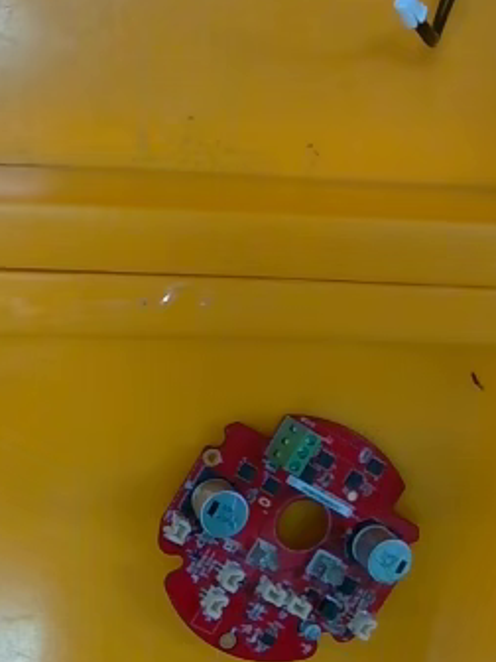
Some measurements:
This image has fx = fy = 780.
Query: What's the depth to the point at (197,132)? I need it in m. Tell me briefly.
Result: Depth: 0.241 m.
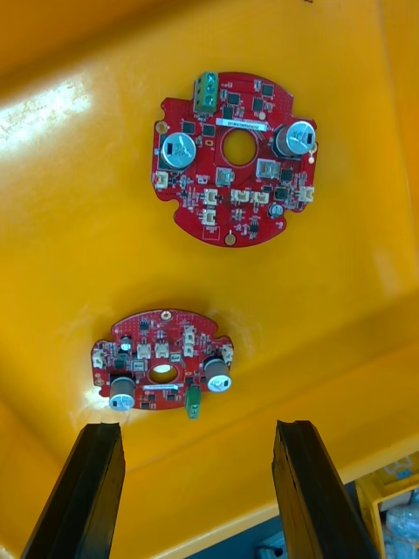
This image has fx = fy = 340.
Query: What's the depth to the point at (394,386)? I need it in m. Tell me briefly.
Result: Depth: 0.244 m.
